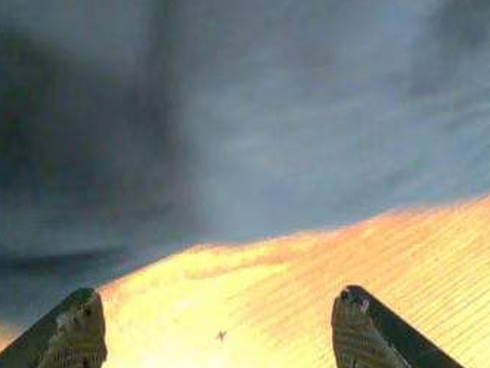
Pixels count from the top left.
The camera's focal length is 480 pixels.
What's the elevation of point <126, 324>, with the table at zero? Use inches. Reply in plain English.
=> It's 0.0 inches up.
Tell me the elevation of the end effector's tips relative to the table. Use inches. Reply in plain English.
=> The drop is 7.1 inches.
